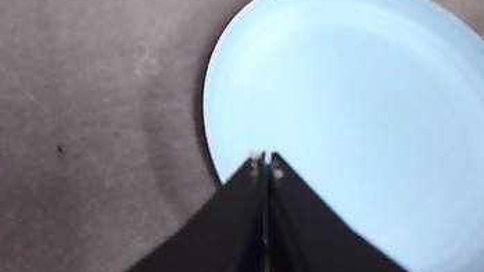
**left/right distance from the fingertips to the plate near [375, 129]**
I'd say 65mm to the right.

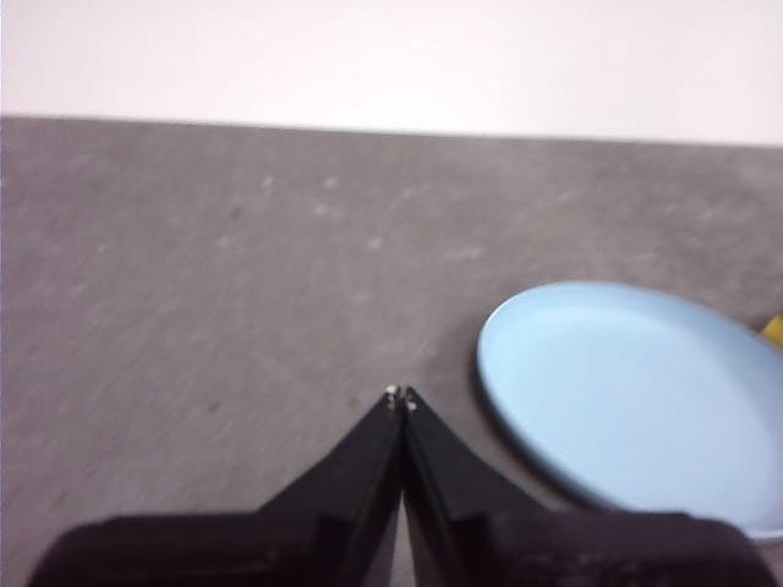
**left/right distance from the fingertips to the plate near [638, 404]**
I'd say 140mm to the right.

